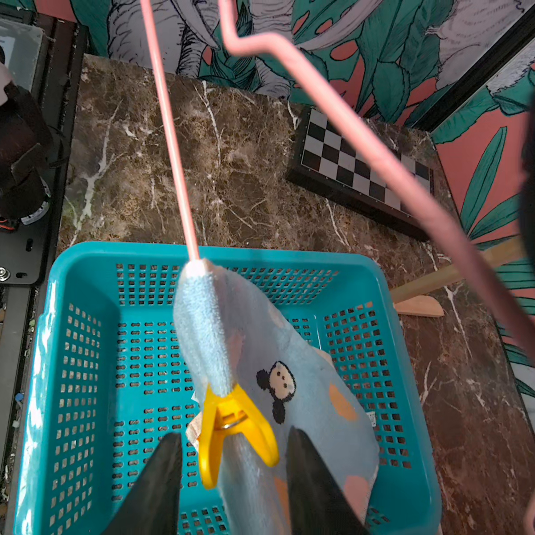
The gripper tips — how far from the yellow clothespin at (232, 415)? Approximately 2.3 centimetres
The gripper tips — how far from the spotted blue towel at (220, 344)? Approximately 3.8 centimetres
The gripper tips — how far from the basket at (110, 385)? Approximately 26.7 centimetres
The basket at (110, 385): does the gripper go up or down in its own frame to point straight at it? Down
